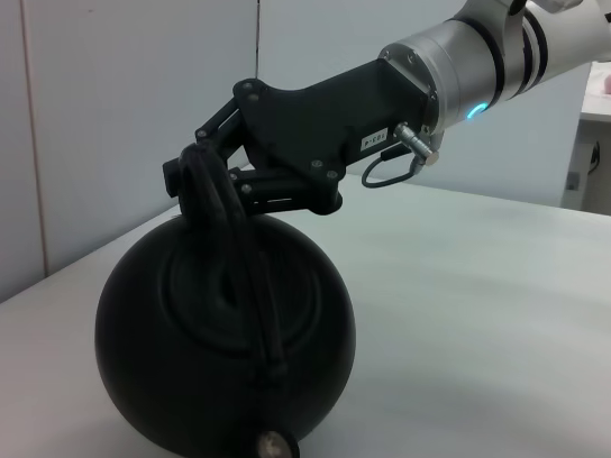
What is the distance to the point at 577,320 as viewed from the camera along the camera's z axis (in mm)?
552

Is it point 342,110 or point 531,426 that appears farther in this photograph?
point 531,426

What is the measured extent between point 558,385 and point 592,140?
1441 mm

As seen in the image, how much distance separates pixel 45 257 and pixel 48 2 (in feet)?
0.67

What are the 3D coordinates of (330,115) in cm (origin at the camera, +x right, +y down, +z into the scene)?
(1.3, -6.0, 35.9)

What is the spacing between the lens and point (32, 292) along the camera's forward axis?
55.1 cm

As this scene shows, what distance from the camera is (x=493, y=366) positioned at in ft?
1.58

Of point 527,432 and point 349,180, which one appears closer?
point 527,432

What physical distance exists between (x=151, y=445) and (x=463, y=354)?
0.753 feet

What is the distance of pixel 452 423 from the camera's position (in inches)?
16.53

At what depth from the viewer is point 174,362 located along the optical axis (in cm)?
30.5

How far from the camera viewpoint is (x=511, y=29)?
1.218 feet

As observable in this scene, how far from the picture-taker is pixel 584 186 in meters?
1.77

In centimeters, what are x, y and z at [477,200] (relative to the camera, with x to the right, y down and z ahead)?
(20.6, -3.4, 81.9)

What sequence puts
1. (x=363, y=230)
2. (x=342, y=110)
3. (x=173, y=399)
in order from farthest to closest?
1. (x=363, y=230)
2. (x=342, y=110)
3. (x=173, y=399)

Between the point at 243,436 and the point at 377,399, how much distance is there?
0.17 metres

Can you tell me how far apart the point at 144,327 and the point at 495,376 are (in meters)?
0.26

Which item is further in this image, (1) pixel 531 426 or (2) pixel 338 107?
(1) pixel 531 426

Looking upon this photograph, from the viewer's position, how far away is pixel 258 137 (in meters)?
0.35

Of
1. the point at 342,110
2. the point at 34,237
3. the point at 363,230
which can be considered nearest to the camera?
the point at 342,110

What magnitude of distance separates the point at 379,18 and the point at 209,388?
619mm

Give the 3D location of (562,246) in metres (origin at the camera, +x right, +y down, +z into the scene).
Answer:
(0.260, 0.018, 0.697)

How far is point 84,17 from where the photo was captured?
56.7 cm
